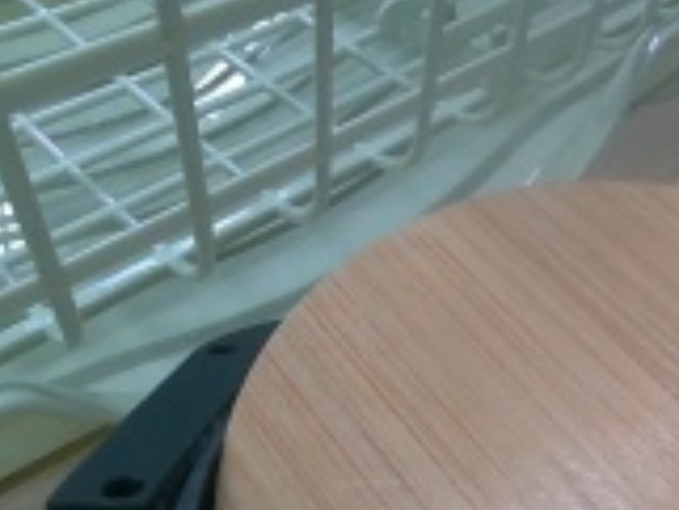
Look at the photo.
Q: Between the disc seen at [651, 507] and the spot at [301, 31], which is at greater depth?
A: It would be the spot at [301, 31].
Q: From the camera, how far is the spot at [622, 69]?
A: About 266 millimetres from the camera.
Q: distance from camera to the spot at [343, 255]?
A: The depth is 262 millimetres.
